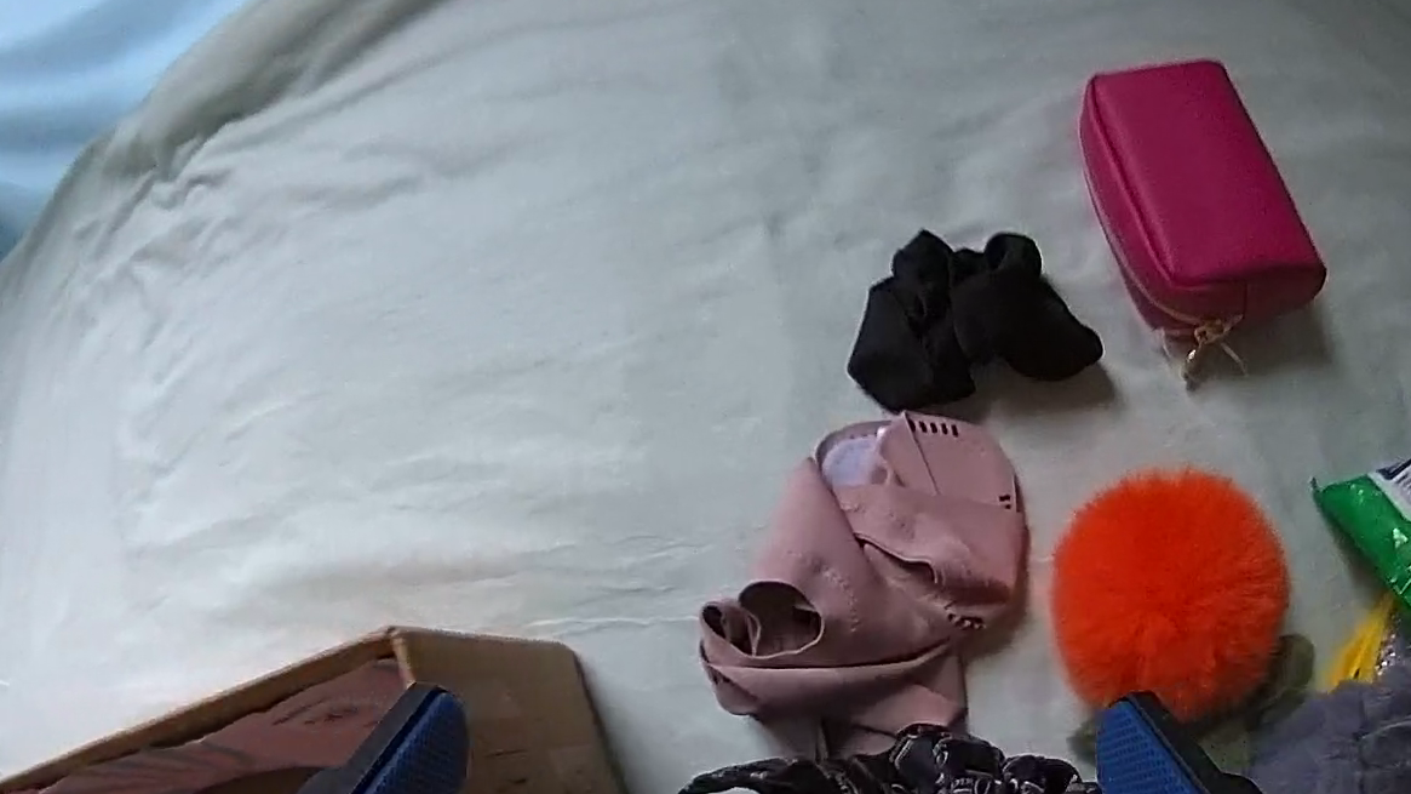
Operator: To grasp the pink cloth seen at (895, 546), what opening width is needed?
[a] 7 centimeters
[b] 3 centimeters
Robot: [a]
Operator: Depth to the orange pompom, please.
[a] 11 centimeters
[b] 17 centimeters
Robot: [b]
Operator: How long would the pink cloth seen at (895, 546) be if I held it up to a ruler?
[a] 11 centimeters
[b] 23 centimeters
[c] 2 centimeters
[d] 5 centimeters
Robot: [a]
